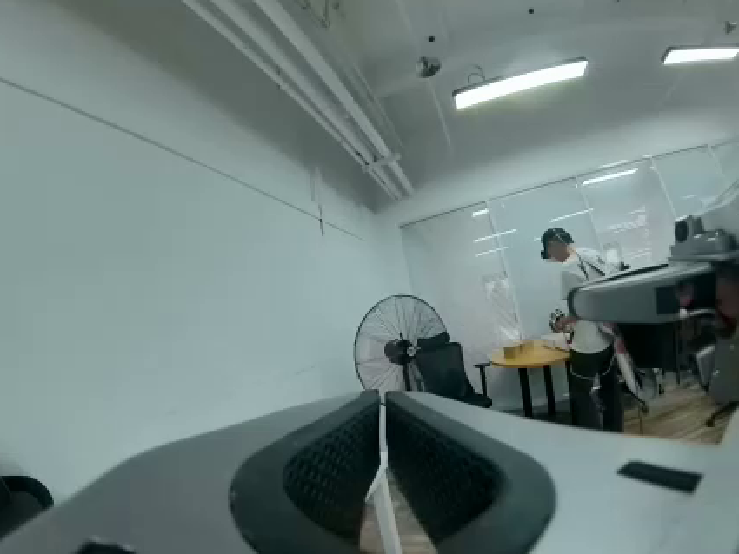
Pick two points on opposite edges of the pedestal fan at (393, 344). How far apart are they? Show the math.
Actual size ≈ 44.5 cm
Edges: (360, 324), (415, 357)
Size in pixels = sqrt((415 - 360)^2 + (357 - 324)^2) = 64 px
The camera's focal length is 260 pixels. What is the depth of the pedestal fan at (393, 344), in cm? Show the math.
Depth = focal length * actual size / size in pixels = 260 * 44.5 / 64 = 180.8 cm
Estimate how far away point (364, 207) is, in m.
3.010
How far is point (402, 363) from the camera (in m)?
1.714
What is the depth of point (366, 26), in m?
1.965
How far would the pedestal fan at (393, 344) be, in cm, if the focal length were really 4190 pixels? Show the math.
Depth = focal length * actual size / size in pixels = 4190 * 44.5 / 64 = 2913.4 cm
